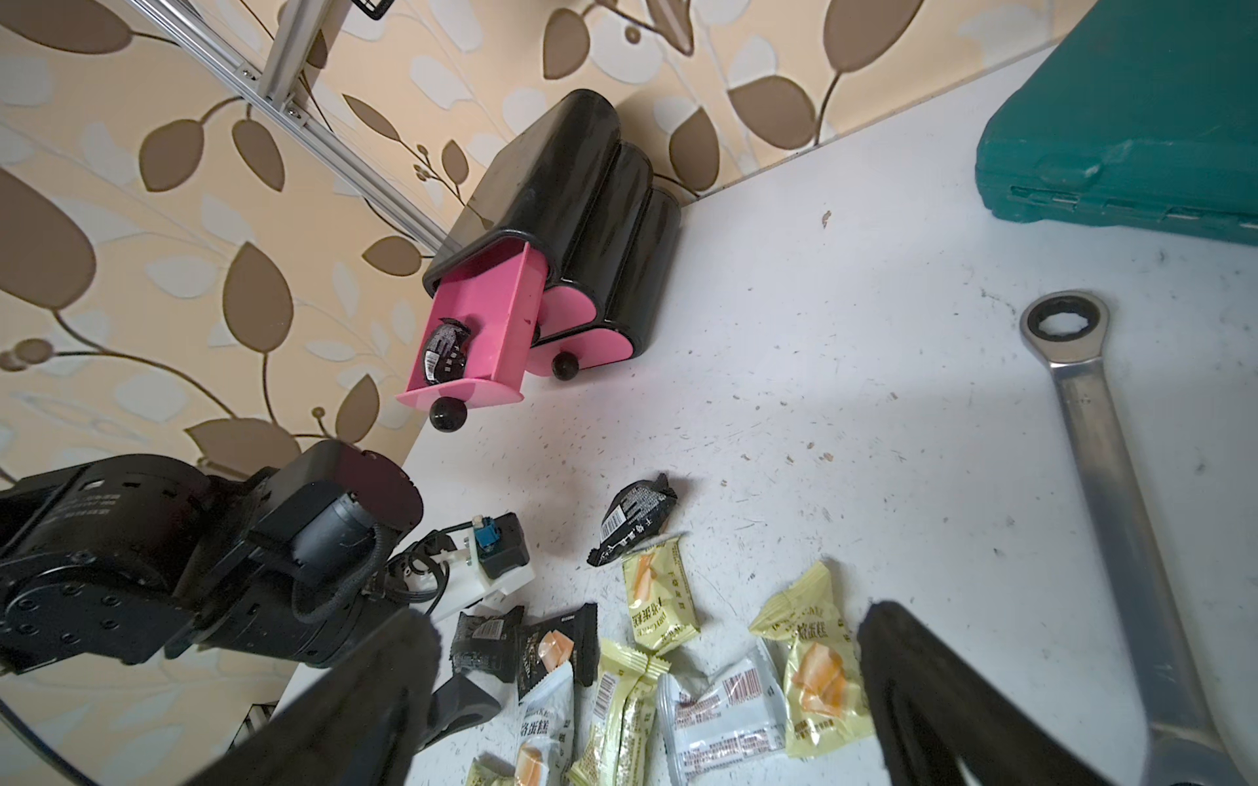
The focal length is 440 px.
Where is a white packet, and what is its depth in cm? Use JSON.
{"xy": [544, 757], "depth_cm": 27.8}
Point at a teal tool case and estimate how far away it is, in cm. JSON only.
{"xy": [1124, 135], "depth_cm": 21.8}
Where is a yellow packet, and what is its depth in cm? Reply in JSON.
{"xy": [827, 705], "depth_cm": 20.7}
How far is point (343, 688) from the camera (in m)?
0.08
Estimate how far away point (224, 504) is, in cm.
25.6
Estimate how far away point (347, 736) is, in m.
0.07
